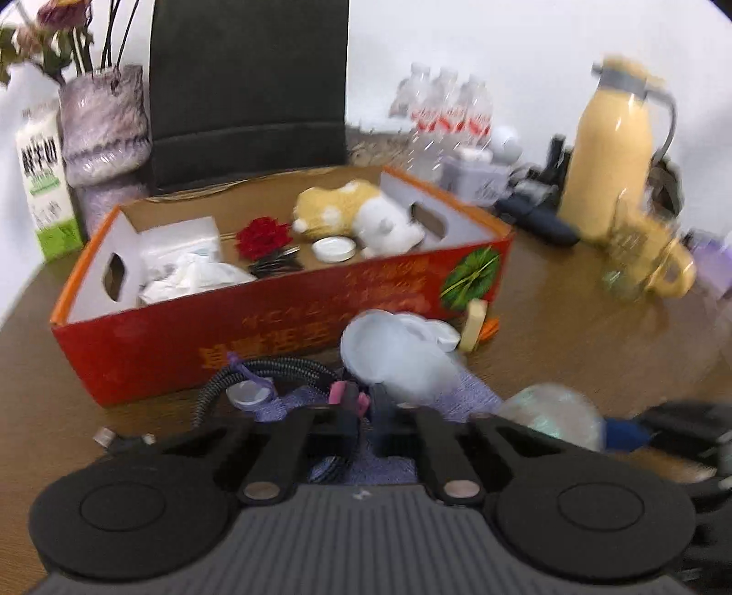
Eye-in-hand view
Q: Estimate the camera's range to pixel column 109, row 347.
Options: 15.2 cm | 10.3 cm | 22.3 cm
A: 15.2 cm
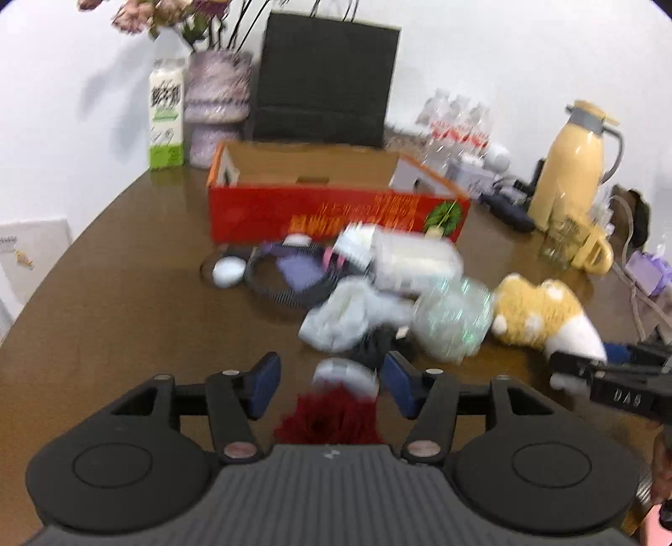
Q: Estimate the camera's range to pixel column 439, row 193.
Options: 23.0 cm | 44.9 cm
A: 44.9 cm
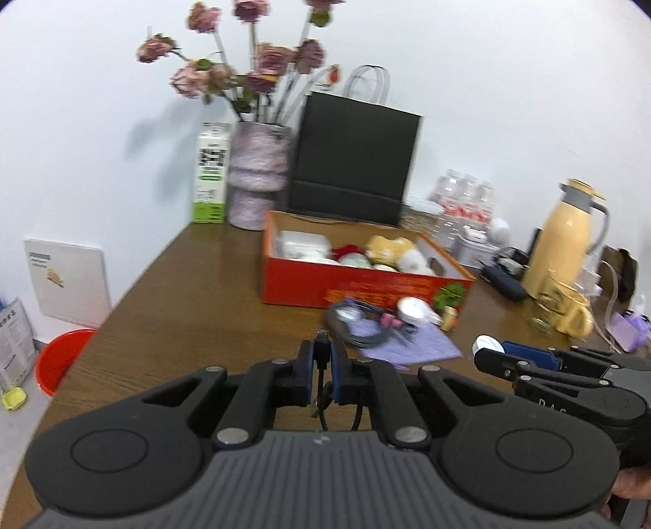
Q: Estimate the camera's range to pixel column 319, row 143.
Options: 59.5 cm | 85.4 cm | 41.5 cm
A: 59.5 cm
